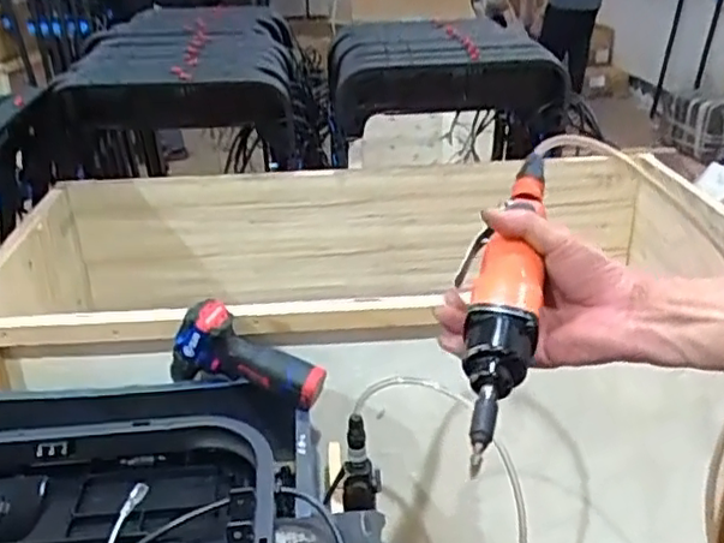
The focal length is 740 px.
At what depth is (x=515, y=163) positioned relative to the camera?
1.77m

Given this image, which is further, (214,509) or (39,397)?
(39,397)

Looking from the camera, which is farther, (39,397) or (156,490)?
(39,397)

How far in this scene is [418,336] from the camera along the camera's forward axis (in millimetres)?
1068

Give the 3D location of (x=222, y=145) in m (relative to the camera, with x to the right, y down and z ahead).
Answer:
(-0.427, -0.385, 2.271)

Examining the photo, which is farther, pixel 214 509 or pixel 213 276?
pixel 213 276

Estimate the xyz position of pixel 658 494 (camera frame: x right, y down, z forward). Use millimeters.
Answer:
(500, 376, 1240)

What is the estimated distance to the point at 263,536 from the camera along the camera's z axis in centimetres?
57.0

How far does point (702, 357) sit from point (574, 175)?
1222 mm

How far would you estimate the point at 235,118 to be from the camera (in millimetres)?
1588

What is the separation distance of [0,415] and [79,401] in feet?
0.36

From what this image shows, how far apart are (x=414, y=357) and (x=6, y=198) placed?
915mm

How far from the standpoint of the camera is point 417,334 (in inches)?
41.88

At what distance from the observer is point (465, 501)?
1.24m

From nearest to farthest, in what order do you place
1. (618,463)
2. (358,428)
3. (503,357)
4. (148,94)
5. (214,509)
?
(503,357)
(214,509)
(358,428)
(618,463)
(148,94)

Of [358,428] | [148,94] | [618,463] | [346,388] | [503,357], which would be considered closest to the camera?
[503,357]

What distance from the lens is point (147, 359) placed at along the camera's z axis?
1.05m

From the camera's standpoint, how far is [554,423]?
115.9 centimetres

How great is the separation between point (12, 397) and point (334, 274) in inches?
33.00

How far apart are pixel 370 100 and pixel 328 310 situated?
0.65m

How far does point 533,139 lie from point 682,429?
792 mm

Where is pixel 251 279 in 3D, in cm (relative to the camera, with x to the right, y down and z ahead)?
(-25.4, 1.8, 170.0)

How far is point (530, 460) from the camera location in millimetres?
1179
